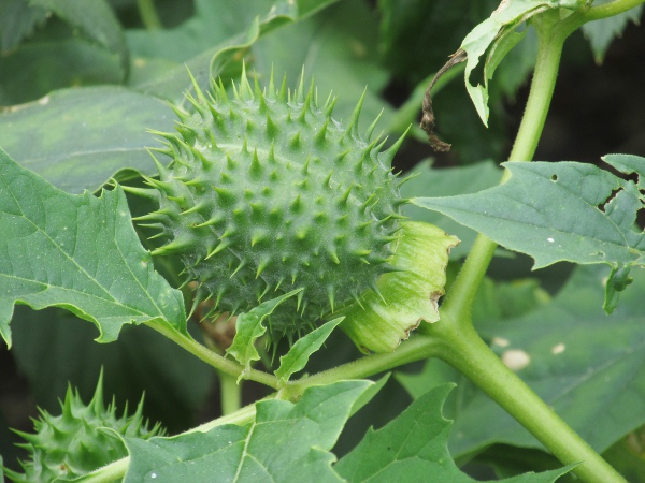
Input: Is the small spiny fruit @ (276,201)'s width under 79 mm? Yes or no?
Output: Yes
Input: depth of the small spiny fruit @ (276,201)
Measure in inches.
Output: 7.2 in
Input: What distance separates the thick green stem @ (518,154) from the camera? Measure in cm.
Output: 20.0 cm
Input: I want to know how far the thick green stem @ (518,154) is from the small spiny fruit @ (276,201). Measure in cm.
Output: 4.3 cm
